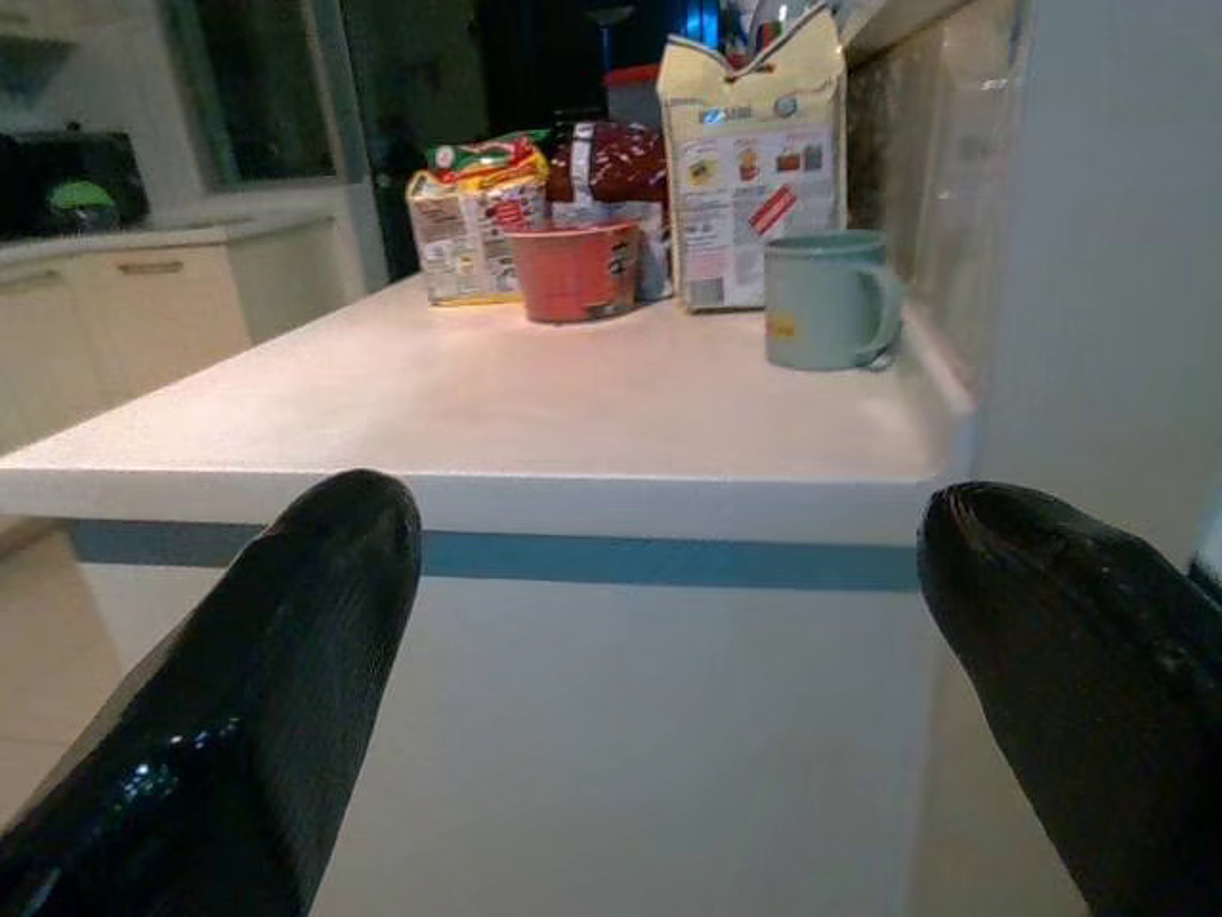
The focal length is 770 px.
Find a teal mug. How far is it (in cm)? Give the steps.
Position in the image: (833, 297)
Edges: (765, 301), (901, 298)
Span in the image = √((901 − 765)² + (301 − 298)²) = 136 px
Actual span ≈ 8.9 cm
Distance from the camera = focal length × actual span / span in the image = 770 × 8.9 / 136 = 50.4 cm
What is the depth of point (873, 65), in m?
0.64
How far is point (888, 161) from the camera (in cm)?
60.8
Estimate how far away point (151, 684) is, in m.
0.06
